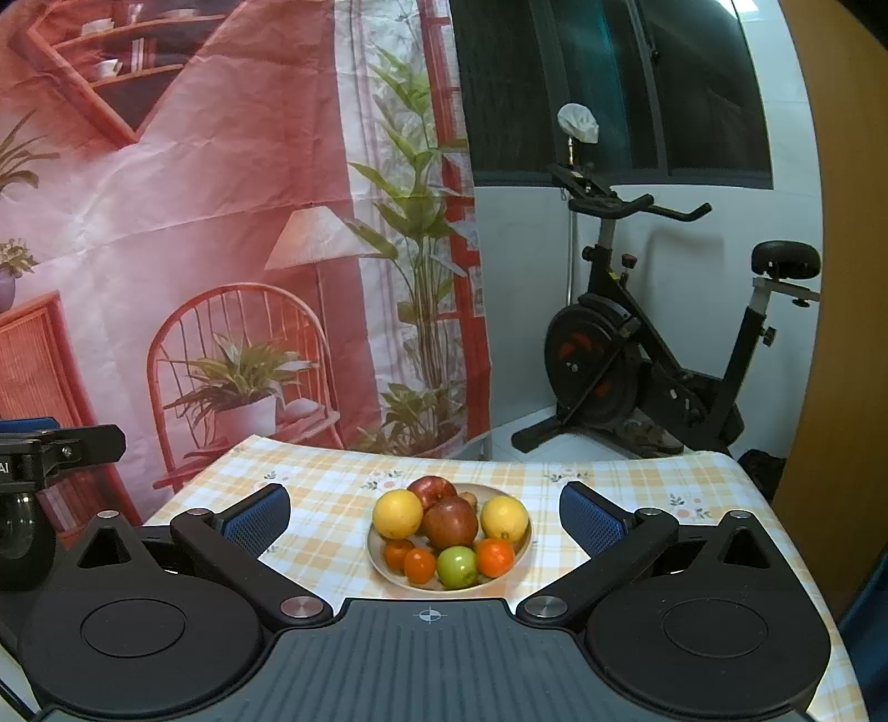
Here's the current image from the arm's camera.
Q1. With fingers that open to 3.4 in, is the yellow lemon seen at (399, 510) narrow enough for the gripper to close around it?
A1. Yes.

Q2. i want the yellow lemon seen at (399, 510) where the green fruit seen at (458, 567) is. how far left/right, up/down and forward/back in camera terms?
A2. 2.4 in to the right, then 2.0 in down, then 1.8 in back.

